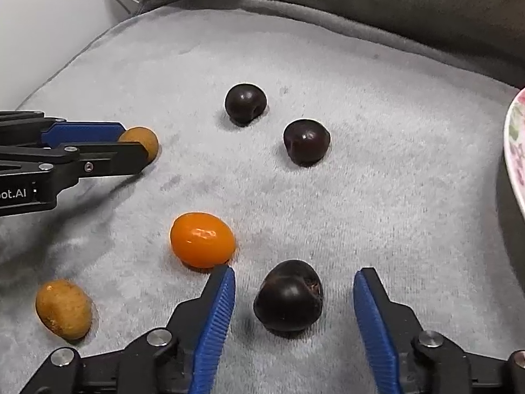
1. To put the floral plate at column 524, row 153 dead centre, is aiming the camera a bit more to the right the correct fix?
yes
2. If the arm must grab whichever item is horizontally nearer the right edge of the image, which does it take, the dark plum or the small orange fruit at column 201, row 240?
the dark plum
